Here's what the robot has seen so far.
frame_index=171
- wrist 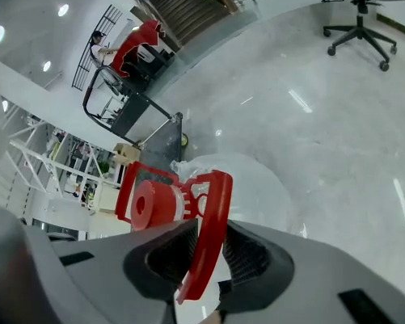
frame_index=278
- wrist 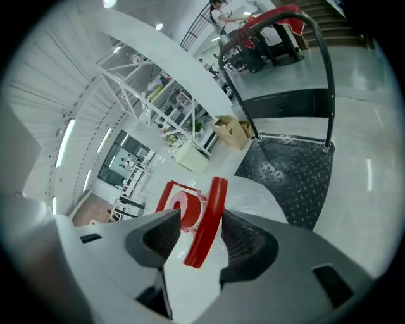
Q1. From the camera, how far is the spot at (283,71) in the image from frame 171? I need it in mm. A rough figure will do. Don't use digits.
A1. six hundred thirty-nine millimetres

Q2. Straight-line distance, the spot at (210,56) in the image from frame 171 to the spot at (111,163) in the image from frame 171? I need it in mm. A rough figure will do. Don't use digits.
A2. two thousand forty-one millimetres

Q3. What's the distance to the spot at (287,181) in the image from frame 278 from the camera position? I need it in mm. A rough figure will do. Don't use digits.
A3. four hundred twenty-eight millimetres

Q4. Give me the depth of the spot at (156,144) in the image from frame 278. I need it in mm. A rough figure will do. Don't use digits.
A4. five thousand four hundred twenty-four millimetres

